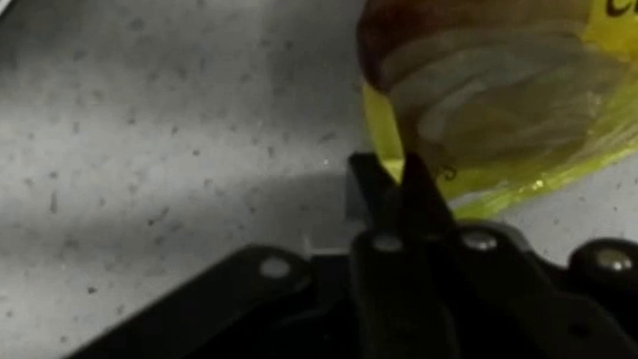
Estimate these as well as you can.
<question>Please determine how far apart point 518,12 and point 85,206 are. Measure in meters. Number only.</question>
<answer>0.096</answer>
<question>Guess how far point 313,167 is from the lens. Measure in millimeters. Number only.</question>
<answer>196</answer>
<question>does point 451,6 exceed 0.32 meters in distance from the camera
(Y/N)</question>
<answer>N</answer>
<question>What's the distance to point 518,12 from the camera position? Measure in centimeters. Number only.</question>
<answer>14.9</answer>
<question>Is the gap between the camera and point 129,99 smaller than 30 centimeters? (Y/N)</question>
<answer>Y</answer>
